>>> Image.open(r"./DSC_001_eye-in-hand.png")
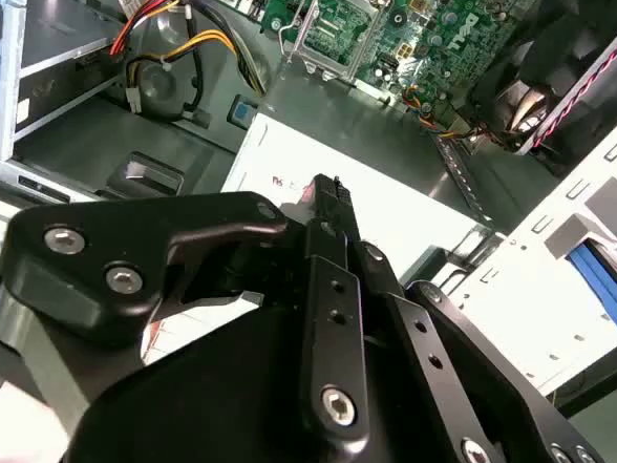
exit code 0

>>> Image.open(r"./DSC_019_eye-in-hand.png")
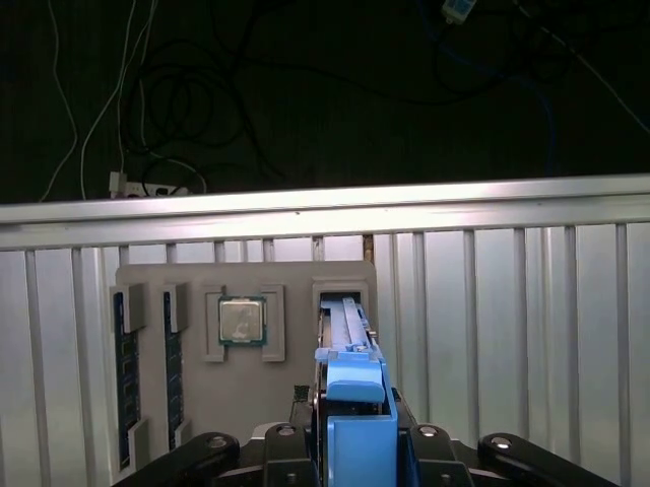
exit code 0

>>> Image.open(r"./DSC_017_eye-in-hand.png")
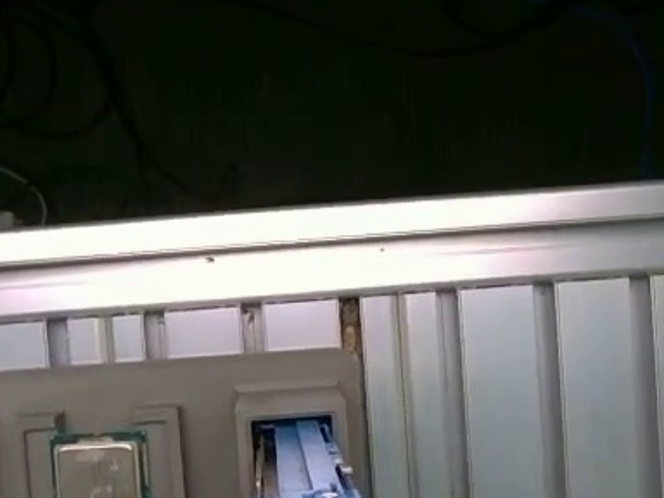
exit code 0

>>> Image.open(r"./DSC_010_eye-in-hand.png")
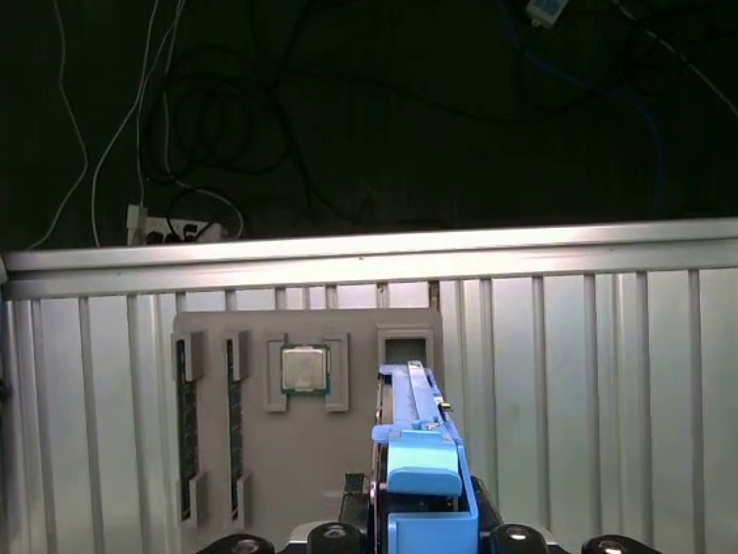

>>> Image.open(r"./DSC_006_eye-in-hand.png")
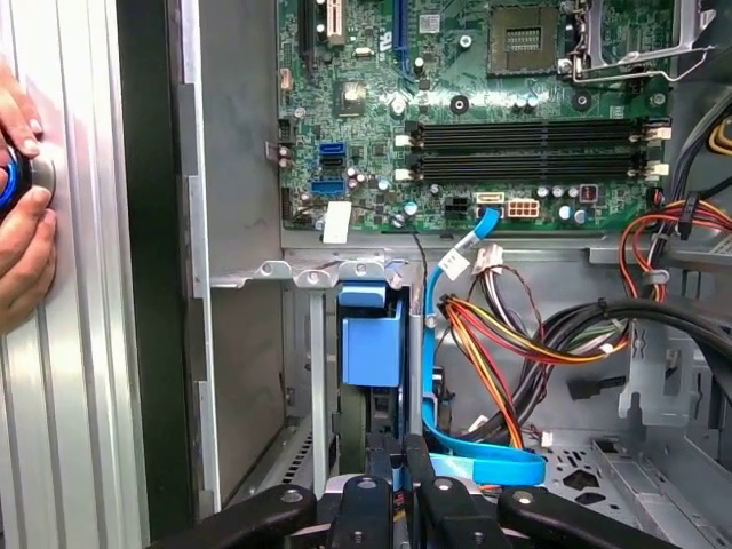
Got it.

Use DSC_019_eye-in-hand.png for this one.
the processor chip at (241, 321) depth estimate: 12.0 inches
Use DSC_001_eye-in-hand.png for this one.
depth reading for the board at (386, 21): 11.5 inches
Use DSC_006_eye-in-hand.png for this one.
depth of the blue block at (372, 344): 6.8 inches
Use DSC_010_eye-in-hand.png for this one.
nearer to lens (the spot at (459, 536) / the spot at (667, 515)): The spot at (459, 536)
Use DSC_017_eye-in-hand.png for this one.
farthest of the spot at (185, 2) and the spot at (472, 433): The spot at (185, 2)
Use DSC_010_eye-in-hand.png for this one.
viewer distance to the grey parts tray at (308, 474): 15.5 inches
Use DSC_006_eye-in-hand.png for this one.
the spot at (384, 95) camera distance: 11.7 inches
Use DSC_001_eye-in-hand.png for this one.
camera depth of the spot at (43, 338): 2.6 inches
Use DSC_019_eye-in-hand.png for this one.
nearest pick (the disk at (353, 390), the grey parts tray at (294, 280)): The disk
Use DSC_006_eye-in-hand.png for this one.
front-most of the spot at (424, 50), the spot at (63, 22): The spot at (424, 50)
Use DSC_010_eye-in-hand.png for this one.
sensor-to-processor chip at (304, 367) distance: 15.1 inches
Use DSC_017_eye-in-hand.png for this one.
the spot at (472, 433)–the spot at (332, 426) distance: 2.9 inches
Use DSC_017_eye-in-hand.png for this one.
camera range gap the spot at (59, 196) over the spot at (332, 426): 33.6 inches
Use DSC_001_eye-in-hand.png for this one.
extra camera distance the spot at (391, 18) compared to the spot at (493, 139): 2.4 inches
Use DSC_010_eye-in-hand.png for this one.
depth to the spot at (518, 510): 15.4 inches
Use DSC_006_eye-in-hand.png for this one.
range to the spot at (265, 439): 11.3 inches
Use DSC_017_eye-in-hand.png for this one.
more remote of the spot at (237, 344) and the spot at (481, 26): The spot at (481, 26)
